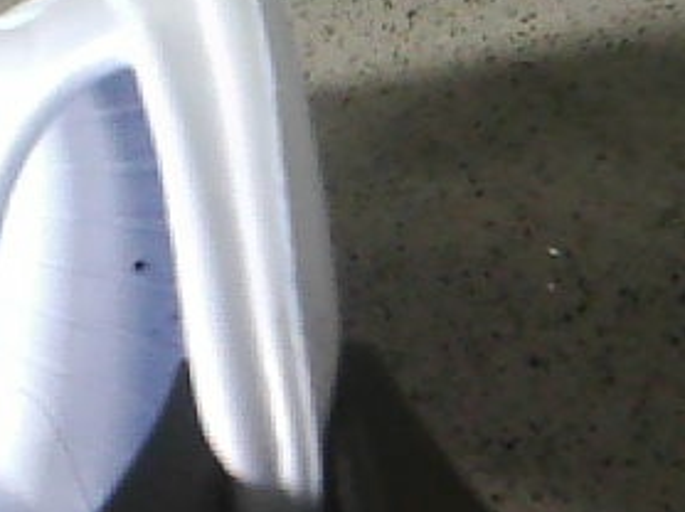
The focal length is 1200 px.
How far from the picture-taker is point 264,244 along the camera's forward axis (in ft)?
0.317

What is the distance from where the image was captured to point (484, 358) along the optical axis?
265 mm

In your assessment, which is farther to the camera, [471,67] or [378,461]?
[471,67]

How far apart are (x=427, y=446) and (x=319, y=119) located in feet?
0.773

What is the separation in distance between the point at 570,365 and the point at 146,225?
12.2cm

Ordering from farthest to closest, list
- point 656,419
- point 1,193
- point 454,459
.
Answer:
point 454,459, point 656,419, point 1,193

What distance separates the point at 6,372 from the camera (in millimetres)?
160

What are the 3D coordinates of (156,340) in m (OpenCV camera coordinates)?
(-0.024, 0.011, 0.155)

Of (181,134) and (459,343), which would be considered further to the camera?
(459,343)

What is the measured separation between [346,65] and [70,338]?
178 millimetres

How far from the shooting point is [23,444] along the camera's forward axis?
6.24 inches

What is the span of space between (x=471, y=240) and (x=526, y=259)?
1.6 cm

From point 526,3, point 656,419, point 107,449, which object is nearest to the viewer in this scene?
point 107,449

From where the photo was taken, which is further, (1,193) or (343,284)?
(343,284)

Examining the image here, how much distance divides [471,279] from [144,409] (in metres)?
0.121

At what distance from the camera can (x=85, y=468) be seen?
156 mm

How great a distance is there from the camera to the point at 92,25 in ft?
0.383

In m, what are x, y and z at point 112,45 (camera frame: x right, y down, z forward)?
(-0.022, -0.020, 0.114)

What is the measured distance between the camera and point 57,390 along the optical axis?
160 millimetres

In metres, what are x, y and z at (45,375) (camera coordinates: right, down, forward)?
(-0.039, 0.016, 0.160)

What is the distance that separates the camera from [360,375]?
0.107 m

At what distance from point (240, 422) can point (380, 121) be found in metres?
0.220

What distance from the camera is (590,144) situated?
26.1 centimetres
